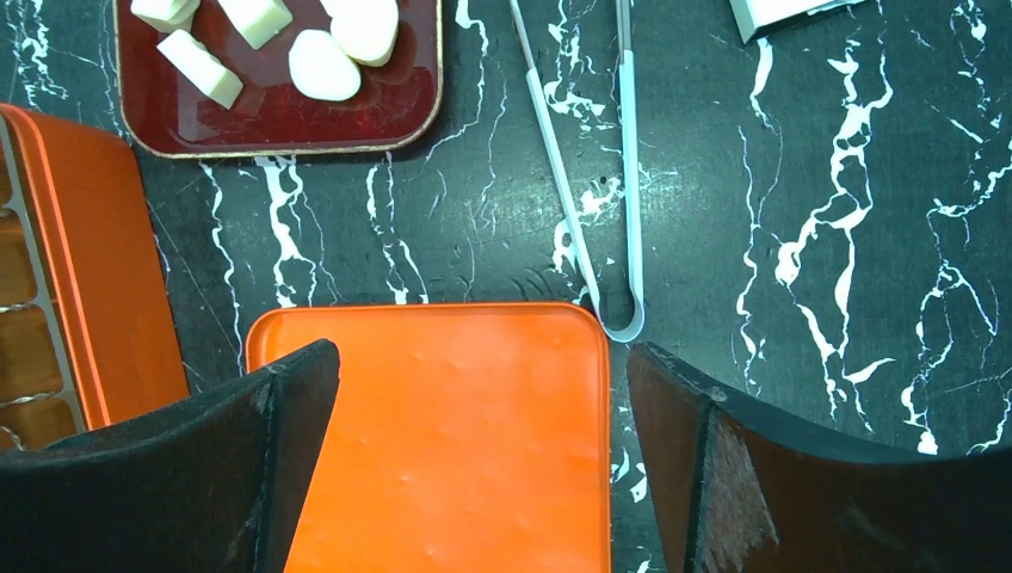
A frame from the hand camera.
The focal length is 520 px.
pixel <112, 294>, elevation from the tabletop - 1.4 inches
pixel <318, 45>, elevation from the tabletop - 0.9 inches
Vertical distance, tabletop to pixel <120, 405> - 1.8 inches
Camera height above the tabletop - 10.4 inches
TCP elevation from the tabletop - 4.6 inches
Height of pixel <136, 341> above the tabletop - 1.1 inches
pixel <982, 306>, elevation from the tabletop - 0.0 inches
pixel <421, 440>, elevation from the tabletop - 0.0 inches
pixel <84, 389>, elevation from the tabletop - 2.3 inches
